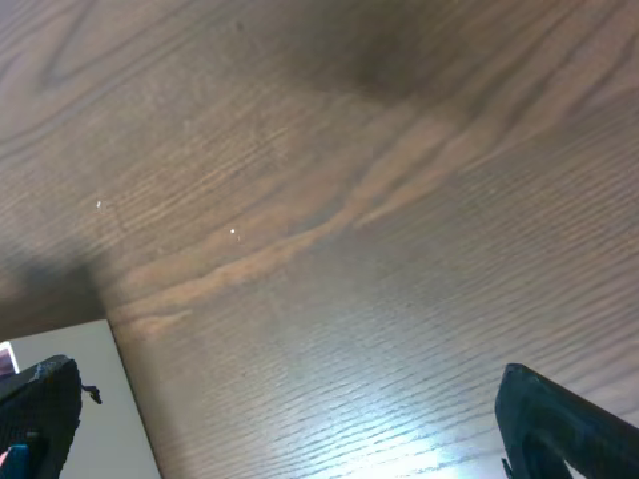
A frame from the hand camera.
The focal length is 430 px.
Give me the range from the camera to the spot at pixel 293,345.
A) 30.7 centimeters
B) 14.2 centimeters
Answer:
A
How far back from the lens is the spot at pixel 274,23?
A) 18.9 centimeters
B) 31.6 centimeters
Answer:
B
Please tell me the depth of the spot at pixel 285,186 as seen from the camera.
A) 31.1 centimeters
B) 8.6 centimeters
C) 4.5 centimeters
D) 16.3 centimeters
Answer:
A
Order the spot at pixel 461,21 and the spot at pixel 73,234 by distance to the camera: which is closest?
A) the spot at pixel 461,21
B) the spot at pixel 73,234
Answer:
A
